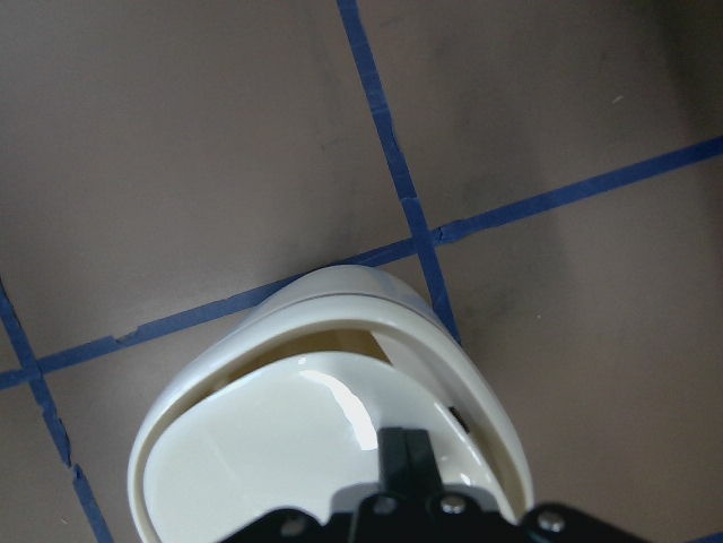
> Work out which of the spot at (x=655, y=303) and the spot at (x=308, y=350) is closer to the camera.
spot at (x=308, y=350)
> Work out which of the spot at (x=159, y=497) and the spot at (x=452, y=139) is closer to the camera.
spot at (x=159, y=497)
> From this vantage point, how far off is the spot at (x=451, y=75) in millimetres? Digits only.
282
